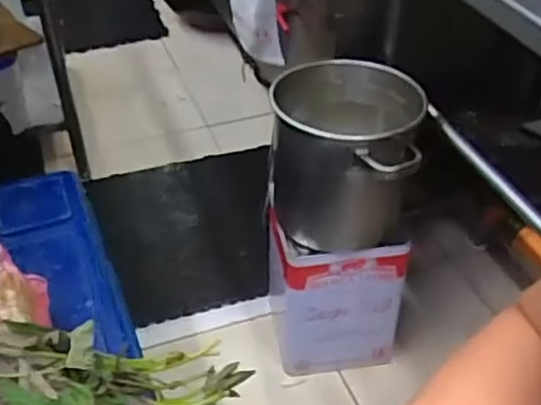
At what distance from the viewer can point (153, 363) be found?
77.4 cm

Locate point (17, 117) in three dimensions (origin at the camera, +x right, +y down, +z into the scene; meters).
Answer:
(-0.653, -0.218, 1.692)

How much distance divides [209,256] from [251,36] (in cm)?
55.3

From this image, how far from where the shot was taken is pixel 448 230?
1.689 meters

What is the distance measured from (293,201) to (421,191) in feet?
1.598

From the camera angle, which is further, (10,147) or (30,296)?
(10,147)

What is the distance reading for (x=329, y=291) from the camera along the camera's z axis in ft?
4.182

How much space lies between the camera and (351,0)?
1.203 m

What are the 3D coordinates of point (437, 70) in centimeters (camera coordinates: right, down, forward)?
(34.5, -27.4, 138.7)

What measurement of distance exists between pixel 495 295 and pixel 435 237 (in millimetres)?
236

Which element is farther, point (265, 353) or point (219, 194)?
point (219, 194)

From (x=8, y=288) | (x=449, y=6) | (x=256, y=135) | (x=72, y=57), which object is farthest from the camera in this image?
(x=72, y=57)

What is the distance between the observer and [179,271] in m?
1.605

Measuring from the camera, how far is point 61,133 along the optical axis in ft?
6.010

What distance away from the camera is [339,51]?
1298 millimetres

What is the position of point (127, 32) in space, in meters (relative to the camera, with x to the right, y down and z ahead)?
(-0.550, -0.656, 2.543)

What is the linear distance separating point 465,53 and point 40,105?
3.597 ft

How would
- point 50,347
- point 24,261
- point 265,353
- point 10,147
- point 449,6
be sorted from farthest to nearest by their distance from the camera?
point 10,147, point 265,353, point 449,6, point 24,261, point 50,347

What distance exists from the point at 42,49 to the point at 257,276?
832 mm

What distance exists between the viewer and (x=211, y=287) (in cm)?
159.3

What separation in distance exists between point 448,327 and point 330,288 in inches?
22.38

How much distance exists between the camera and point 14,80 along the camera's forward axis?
1.686 m

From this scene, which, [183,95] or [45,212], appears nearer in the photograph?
[45,212]
